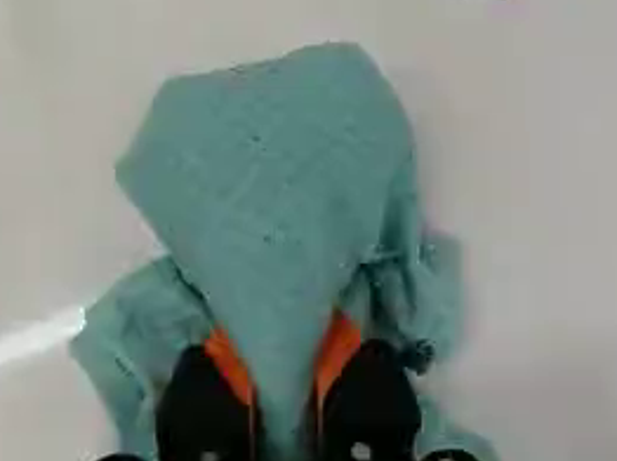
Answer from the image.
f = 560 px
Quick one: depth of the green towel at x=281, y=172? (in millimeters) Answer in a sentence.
In camera coordinates, the green towel at x=281, y=172 has a depth of 150 mm.
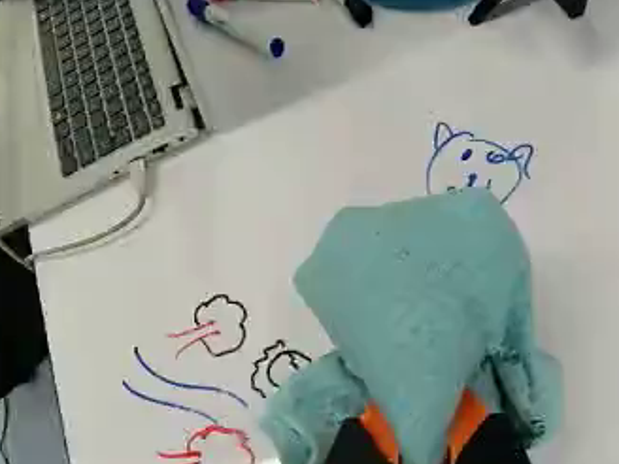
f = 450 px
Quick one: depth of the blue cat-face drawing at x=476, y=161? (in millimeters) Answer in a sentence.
In camera coordinates, the blue cat-face drawing at x=476, y=161 has a depth of 344 mm.
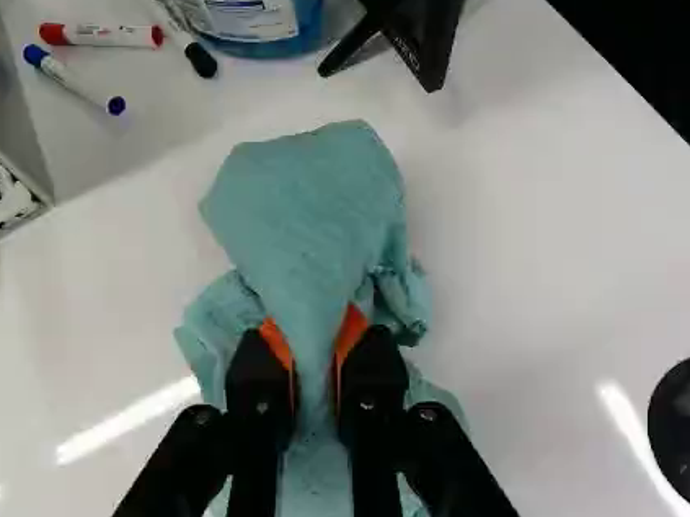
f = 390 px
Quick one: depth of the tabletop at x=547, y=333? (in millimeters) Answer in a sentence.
In camera coordinates, the tabletop at x=547, y=333 has a depth of 250 mm.
